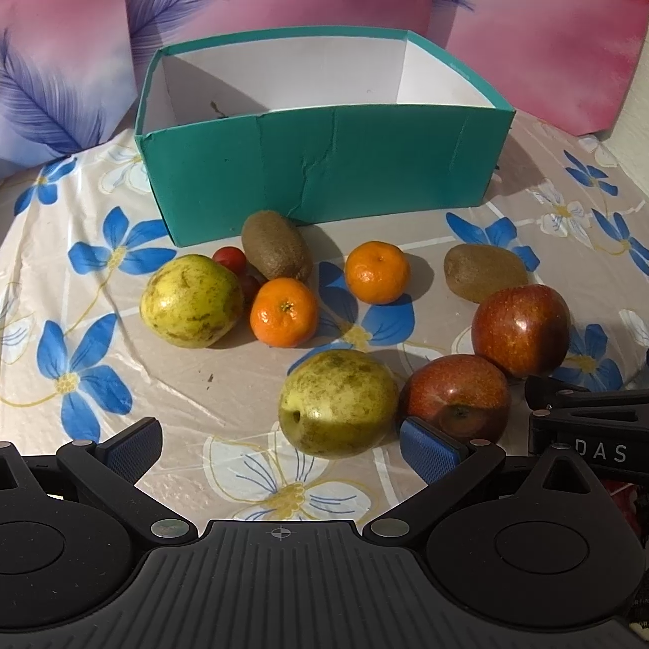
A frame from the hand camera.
between the teal box seen at (313, 125) and the kiwi seen at (274, 246), the smaller one irl is the kiwi.
If the robot picked up the teal box seen at (313, 125), it would carry it to the yellow fruit seen at (191, 303) by moving it to the left in the frame.
The answer for where the teal box seen at (313, 125) is vertically in the image relative to the yellow fruit seen at (191, 303) is up.
The way the teal box seen at (313, 125) must go, vertically in the frame, to land at the kiwi seen at (274, 246) is down.
